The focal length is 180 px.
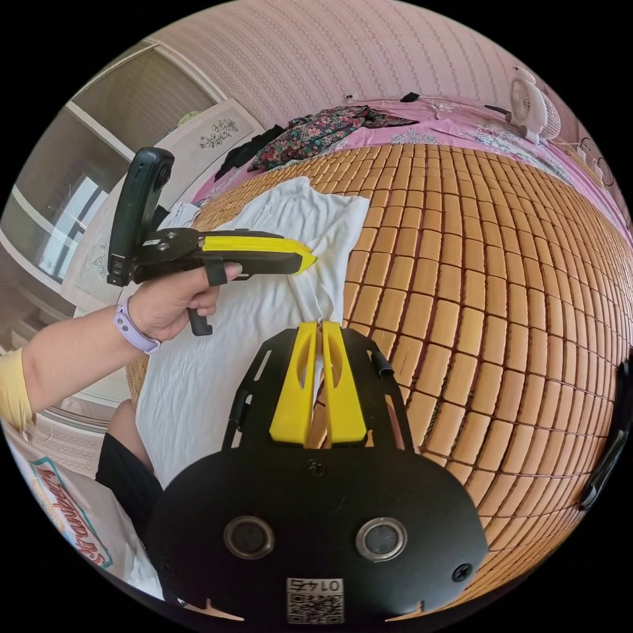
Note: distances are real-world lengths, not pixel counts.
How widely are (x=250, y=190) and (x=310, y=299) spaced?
18.70 inches

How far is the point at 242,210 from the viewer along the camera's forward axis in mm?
341

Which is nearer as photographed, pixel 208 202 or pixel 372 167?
pixel 372 167

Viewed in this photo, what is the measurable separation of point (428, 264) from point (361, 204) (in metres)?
0.116

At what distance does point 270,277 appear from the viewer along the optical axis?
0.229m

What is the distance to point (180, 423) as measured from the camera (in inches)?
8.28

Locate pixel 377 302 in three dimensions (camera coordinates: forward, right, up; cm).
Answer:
(15.5, 5.3, 1.7)

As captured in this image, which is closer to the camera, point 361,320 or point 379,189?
point 361,320

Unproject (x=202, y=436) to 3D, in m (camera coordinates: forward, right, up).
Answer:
(0.184, -0.146, -0.147)

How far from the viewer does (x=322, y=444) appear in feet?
0.426

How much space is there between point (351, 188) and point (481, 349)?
264 mm

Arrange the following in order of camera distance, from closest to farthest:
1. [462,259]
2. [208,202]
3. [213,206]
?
[462,259] < [213,206] < [208,202]

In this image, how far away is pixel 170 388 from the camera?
251 millimetres

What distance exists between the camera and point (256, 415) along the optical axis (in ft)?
0.206

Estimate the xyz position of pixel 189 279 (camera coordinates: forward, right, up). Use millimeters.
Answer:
(123, -100, 33)

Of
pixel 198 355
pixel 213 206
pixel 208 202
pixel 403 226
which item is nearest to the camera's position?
pixel 403 226

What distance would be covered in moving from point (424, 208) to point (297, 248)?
0.505 feet

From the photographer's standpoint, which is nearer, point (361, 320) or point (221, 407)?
point (361, 320)

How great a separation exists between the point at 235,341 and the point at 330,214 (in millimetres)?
205

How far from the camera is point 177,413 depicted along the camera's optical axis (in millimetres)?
222

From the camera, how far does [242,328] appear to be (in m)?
0.218

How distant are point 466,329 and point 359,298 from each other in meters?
0.095

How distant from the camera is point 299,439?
5.6cm
